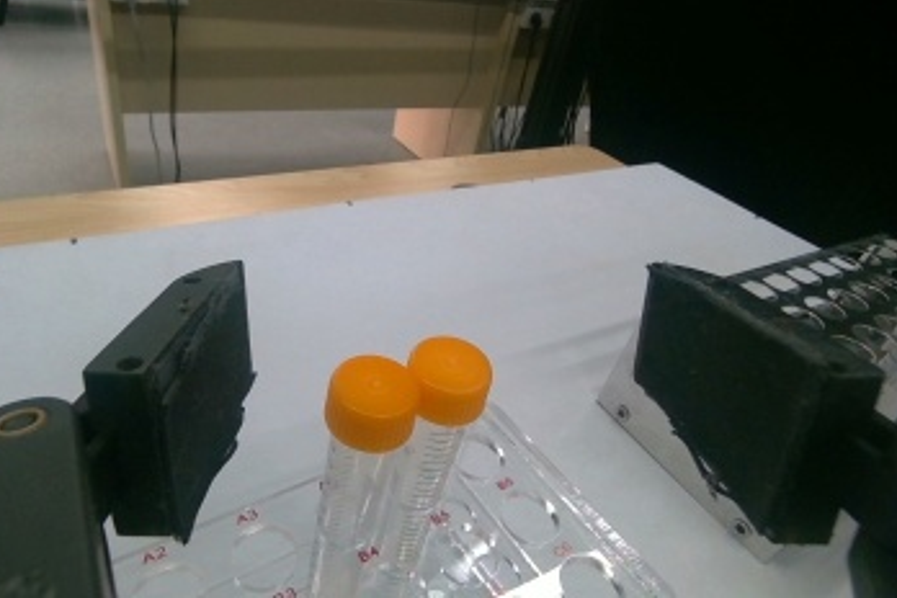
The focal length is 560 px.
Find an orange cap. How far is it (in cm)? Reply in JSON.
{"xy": [449, 362], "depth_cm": 13.5}
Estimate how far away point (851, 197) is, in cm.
96.5
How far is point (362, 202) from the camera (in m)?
0.45
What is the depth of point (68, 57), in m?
2.76
